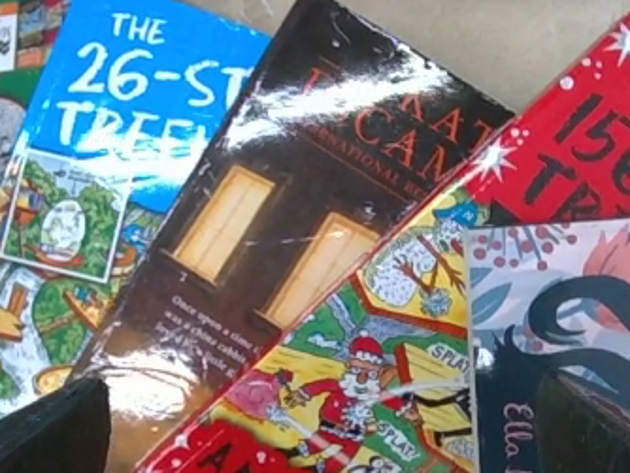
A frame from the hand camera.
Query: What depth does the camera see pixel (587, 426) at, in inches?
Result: 4.6 inches
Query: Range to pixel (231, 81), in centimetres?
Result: 25.0 centimetres
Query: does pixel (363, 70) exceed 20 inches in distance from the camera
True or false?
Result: false
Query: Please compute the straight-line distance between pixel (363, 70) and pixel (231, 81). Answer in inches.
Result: 1.8 inches
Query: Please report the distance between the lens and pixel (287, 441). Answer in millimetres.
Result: 209 millimetres
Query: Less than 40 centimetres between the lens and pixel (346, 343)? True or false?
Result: true
